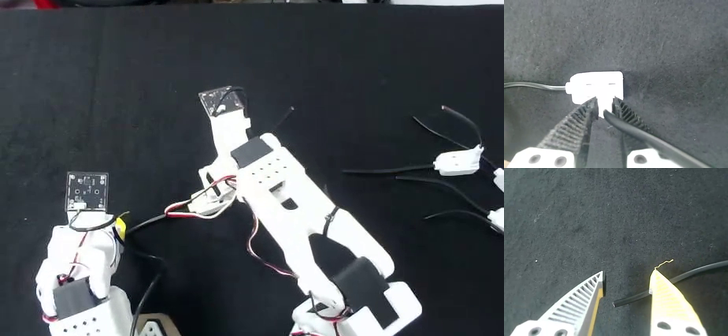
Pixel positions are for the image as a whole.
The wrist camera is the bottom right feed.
[request] How long would a straight line from the spot at (x=631, y=316) to the spot at (x=706, y=310) be (cm)?
[reply] 6.6
[request] How much distance separates the camera from the spot at (x=706, y=310) (cm)?
[reply] 13.9
[request] Please tell me the depth of the spot at (x=654, y=310) as seen from the camera. Give it in cm.
[reply] 8.5
[request] Could you check if the spot at (x=665, y=190) is closer to the camera than 30 cm?
[reply] Yes.
[request] What depth would a depth sensor at the camera report for the spot at (x=595, y=229) (cm)?
[reply] 17.8
[request] Can you tell how far the spot at (x=631, y=316) is from the camera (cm)?
[reply] 15.2
